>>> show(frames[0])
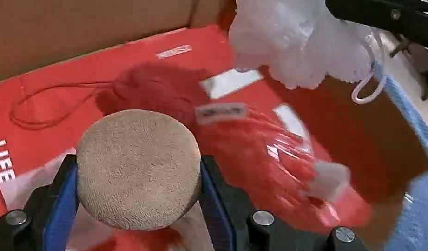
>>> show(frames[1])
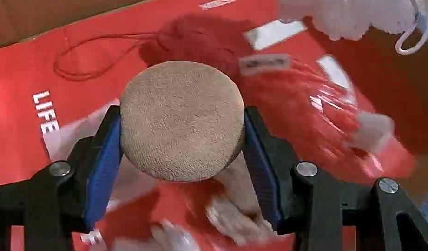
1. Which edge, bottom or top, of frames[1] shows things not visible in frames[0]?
bottom
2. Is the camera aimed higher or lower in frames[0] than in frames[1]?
higher
